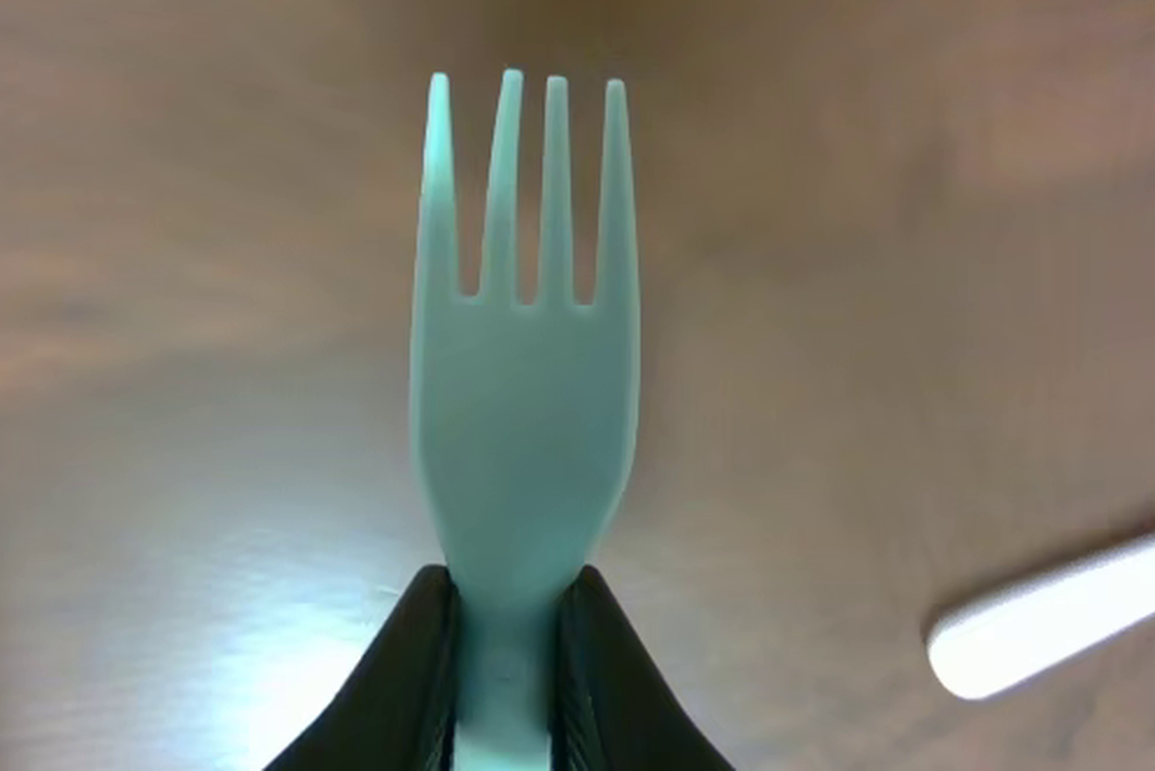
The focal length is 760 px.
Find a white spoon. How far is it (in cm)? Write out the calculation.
Pixel: (1060, 611)
Edges: (1081, 561), (1116, 632)
Size in the image = sqrt((1116 - 1081)**2 + (632 - 561)**2) = 79 px
Real size ~ 2.5 cm
Depth = focal length * real size / size in the image = 760 * 2.5 / 79 = 24.1 cm
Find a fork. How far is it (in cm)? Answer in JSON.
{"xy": [518, 434], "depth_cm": 9.3}
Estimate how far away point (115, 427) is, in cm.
24.0
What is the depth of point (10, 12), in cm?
23.9
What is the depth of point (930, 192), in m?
0.239
